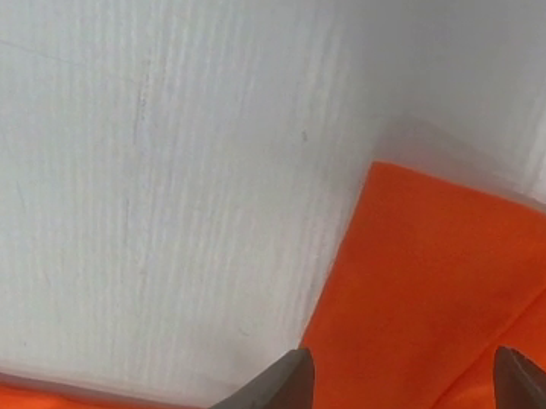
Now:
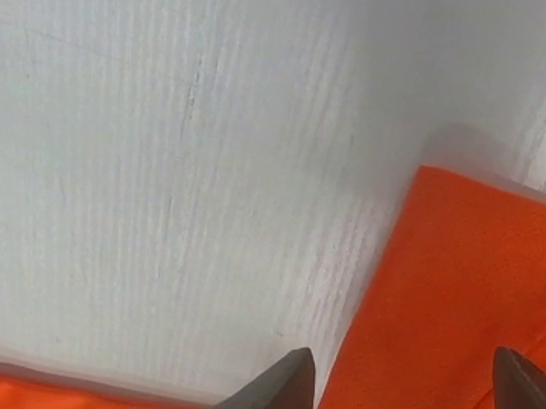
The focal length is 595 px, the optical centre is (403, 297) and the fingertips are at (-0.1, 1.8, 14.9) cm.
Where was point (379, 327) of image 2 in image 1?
[338, 324]
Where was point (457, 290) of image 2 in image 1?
[414, 285]
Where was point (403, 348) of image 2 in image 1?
[362, 345]
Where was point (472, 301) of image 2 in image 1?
[430, 296]
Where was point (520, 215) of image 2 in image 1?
[476, 208]
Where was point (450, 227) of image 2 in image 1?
[405, 222]
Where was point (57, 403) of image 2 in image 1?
[27, 406]
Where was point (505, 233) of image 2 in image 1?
[460, 227]
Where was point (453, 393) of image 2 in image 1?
[414, 388]
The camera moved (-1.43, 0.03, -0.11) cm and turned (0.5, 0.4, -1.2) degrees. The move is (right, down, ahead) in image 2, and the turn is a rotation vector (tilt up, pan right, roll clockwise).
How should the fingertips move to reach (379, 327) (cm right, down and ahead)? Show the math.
In image 1: (338, 324)
Lens distortion: small
Without the rotation = (338, 324) rotated by (-0.5, -0.4, 1.2) degrees = (333, 328)
Disparity in x = 333 - 379 = -46 px
Pixels from centre = 333 - 403 = -70 px
Depth = (focal length * move right - pixels from centre * move ahead) / disparity = (595 * (-1.43) - (-70) * (-0.11)) / (-46) = (-850.85 - 7.7) / (-46) = -858.55 / (-46) = 18.7 cm
Right of the camera = (x - centre x) * depth / focal length = (379 - 403) * 18.7 / 595 = -0.8 cm
Down from the camera = (y - centre y) * depth / focal length = (327 - 297) * 18.7 / 595 = 0.9 cm
From the fingertips = (right, down, depth) - fingertips = (-0.8, 0.9, 18.7) - (-0.1, 1.8, 14.9) = (-0.7, -0.9, 3.8) cm
Would closing now pinch that exact spot? no
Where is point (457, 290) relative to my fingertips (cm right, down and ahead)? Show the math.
In image 1: (414, 285)
Lens distortion: small
Without the rotation = (414, 285) rotated by (-0.5, -0.4, 1.2) degrees = (410, 290)
Disparity in x = 410 - 457 = -47 px
Pixels from centre = 410 - 403 = 7 px
Depth = (focal length * move right - pixels from centre * move ahead) / disparity = (595 * (-1.43) - 7 * (-0.11)) / (-47) = (-850.85 - (-0.77)) / (-47) = -850.08 / (-47) = 18.1 cm
Right of the camera = (x - centre x) * depth / focal length = (457 - 403) * 18.1 / 595 = 1.6 cm
Down from the camera = (y - centre y) * depth / focal length = (290 - 297) * 18.1 / 595 = -0.2 cm
From the fingertips = (right, down, depth) - fingertips = (1.6, -0.2, 18.1) - (-0.1, 1.8, 14.9) = (1.7, -2.0, 3.2) cm
Would closing now pinch that exact spot? no
